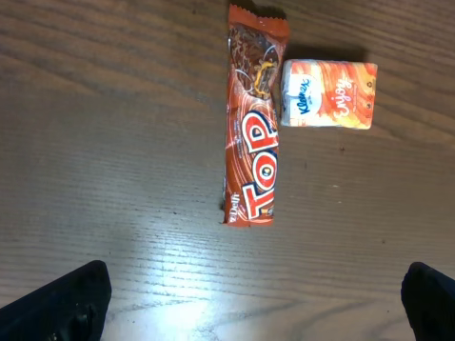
Q1. For a two-finger grasp, how wide is the tissue pack seen at (328, 94)? Roughly is fine.
A1. Approximately 0.05 m

Q2. Depth to the table seen at (62, 142), please. Roughly is fine.
A2. Approximately 0.24 m

Q3. how big is the tissue pack seen at (328, 94) lengthwise
Roughly is fine.
A3. Approximately 0.07 m

Q4. What depth does the camera see the candy bar seen at (251, 142) at? Roughly is fine.
A4. Approximately 0.25 m

Q5. What distance separates the tissue pack seen at (328, 94) from the camera? Roughly is fine.
A5. Approximately 0.24 m

